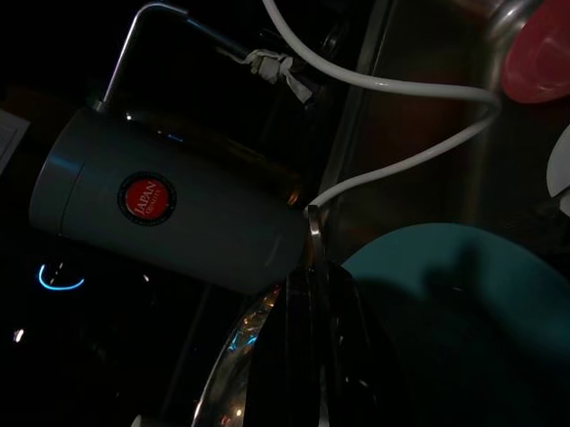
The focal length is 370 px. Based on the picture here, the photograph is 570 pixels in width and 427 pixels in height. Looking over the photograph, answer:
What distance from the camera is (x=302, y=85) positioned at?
1.586 feet

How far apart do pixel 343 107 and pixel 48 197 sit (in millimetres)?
343

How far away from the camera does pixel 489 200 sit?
1.372 ft

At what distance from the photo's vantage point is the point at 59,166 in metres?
0.310

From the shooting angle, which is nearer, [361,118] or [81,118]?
[81,118]

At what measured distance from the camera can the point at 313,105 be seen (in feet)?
1.665

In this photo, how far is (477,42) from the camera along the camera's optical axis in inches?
20.44

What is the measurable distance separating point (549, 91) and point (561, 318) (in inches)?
15.65

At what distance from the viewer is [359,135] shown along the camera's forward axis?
444 millimetres

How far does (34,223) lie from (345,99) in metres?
0.372

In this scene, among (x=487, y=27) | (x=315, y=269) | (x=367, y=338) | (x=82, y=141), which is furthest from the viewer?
(x=487, y=27)

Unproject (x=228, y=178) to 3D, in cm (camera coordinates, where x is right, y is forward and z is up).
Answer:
(-5.8, 37.8, 3.6)

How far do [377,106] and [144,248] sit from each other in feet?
1.032

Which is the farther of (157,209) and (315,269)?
(157,209)

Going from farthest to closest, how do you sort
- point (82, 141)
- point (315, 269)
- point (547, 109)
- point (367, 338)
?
point (547, 109) → point (82, 141) → point (315, 269) → point (367, 338)

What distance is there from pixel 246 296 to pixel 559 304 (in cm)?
38.9

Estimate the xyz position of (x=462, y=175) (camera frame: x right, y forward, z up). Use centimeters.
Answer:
(21.7, 44.8, 4.7)

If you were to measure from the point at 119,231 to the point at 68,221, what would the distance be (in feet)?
0.144

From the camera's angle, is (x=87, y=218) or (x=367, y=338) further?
(x=87, y=218)

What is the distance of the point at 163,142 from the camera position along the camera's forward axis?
36.5 cm

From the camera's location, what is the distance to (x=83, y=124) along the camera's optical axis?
326 mm

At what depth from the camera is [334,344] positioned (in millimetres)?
71

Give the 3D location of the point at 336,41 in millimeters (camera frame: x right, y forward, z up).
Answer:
(76, 539, 254)
